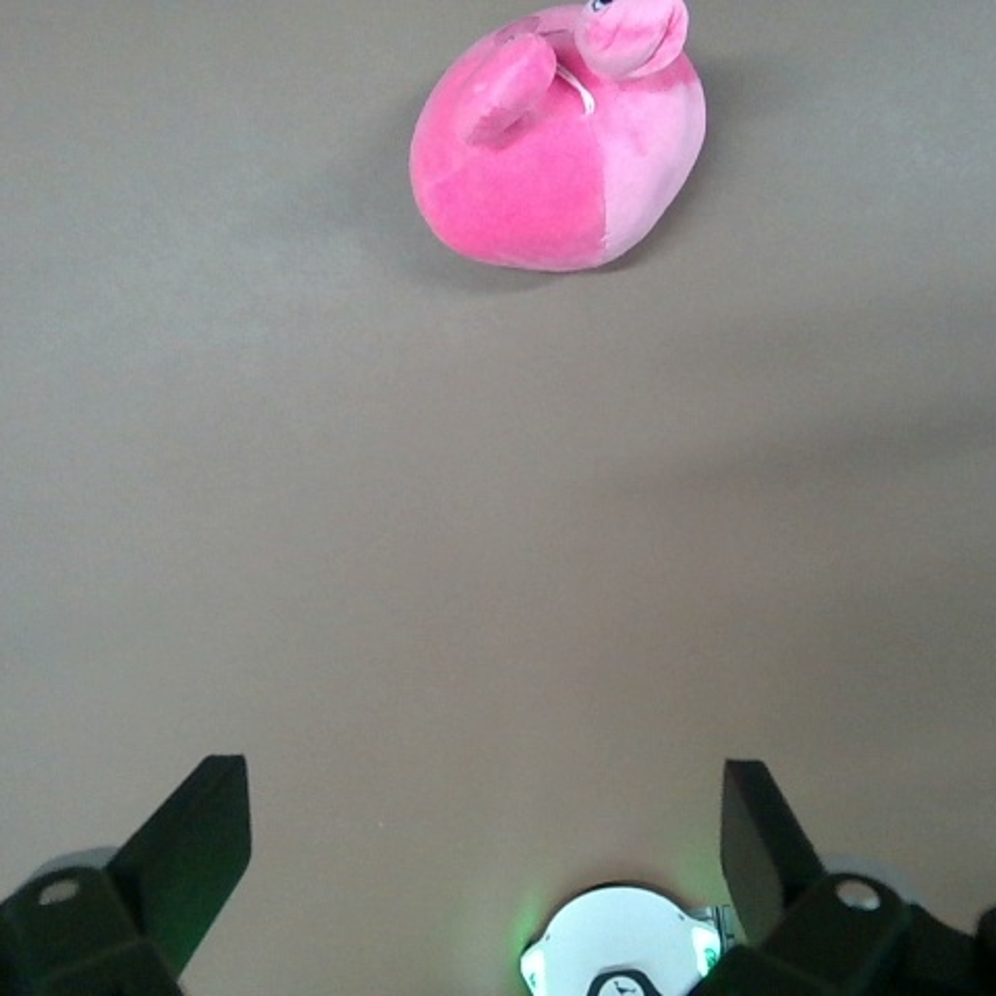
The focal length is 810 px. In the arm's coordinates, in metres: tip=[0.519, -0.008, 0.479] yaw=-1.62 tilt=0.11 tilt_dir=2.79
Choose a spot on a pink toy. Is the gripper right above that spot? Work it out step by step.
Pink toy: pixel (557, 144)
Spot straight below the gripper: (544, 469)
Error right in the picture ~ 0.014 m
Error up in the picture ~ 0.201 m
Picture right, in the arm's axes = (cos(yaw), sin(yaw)) = (cos(-1.62), sin(-1.62)) = (-0.049, -0.999)
Picture up, in the arm's axes = (-sin(yaw), cos(yaw)) = (0.999, -0.049)
Move = error right * picture right + error up * picture up = 0.014 * (-0.049, -0.999) + 0.201 * (0.999, -0.049) = (0.200, -0.024) m
Target = tip + move = (0.519, -0.008) + (0.200, -0.024) = (0.719, -0.032) m
Length of the move = sqrt(0.200**2 + (-0.024)**2) = 0.201 m
Lined up (within 0.02 m)? 0.201 >= 0.02, so no
